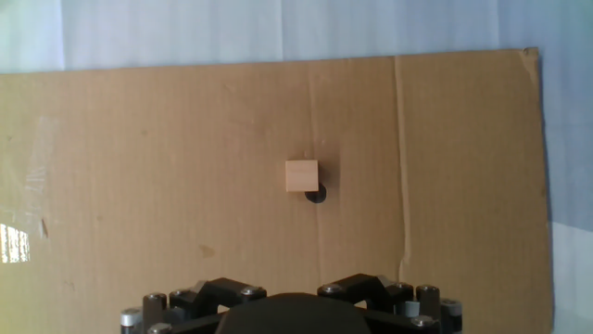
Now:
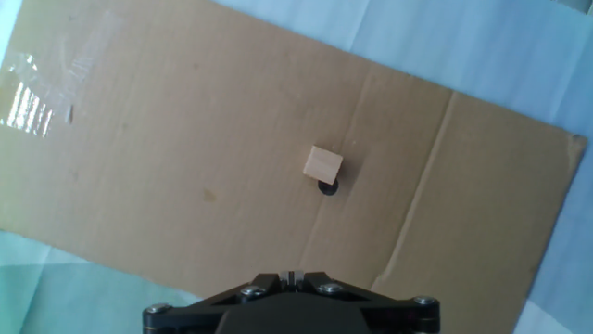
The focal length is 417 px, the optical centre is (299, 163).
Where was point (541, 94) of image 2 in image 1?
[477, 25]
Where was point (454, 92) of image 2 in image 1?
[395, 57]
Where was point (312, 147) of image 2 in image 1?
[286, 163]
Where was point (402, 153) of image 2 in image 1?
[372, 133]
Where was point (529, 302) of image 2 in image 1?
[555, 224]
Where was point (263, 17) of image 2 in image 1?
[189, 61]
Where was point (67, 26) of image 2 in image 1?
[8, 146]
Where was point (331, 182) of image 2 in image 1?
[316, 188]
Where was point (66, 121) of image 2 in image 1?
[41, 236]
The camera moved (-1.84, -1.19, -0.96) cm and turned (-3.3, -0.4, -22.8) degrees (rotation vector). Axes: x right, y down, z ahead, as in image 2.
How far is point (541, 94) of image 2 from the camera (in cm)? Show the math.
In image 1: (477, 25)
Lens distortion: small
With the camera's turn undone = (477, 25) rotated by (3.3, 0.4, 22.8) degrees = (528, 81)
Parallax in x = 528 - 541 = -13 px
Pixels from centre = 528 - 299 = 229 px
Depth = (focal length * move right - pixels from centre * move ahead) / parallax = (417 * (-1.84) - 229 * (-0.96)) / (-13) = (-767.28 - (-219.84)) / (-13) = -547.44 / (-13) = 42.1 cm
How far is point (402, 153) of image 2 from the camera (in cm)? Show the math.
In image 1: (372, 133)
Lens distortion: small
With the camera's turn undone = (372, 133) rotated by (3.3, 0.4, 22.8) degrees = (386, 141)
Parallax in x = 386 - 402 = -16 px
Pixels from centre = 386 - 299 = 87 px
Depth = (focal length * move right - pixels from centre * move ahead) / parallax = (417 * (-1.84) - 87 * (-0.96)) / (-16) = (-767.28 - (-83.52)) / (-16) = -683.76 / (-16) = 42.7 cm
